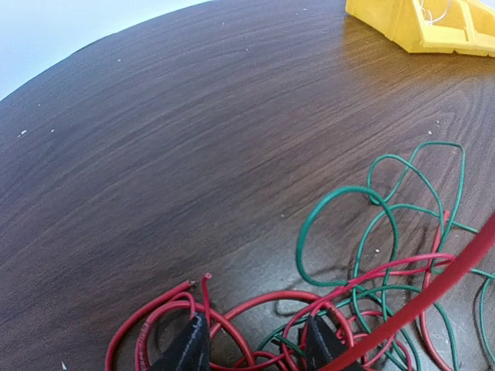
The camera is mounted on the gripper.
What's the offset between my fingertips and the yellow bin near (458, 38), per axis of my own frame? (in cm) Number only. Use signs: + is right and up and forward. 25.6, 17.7, 22.0
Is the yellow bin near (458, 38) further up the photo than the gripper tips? yes
